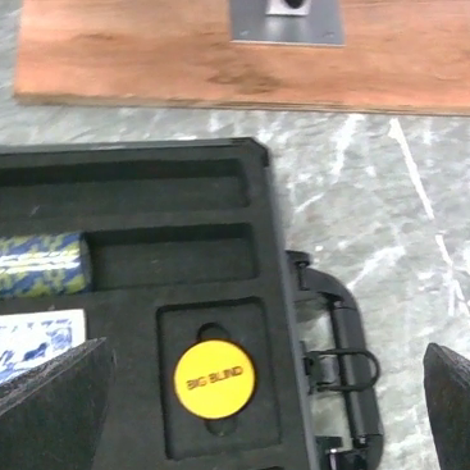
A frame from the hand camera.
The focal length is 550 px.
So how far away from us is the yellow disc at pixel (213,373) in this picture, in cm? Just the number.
34.0
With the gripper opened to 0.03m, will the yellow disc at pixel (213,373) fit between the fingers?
no
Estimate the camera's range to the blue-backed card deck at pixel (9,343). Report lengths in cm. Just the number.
30.9
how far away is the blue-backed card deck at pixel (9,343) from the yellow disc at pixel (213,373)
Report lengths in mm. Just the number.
117
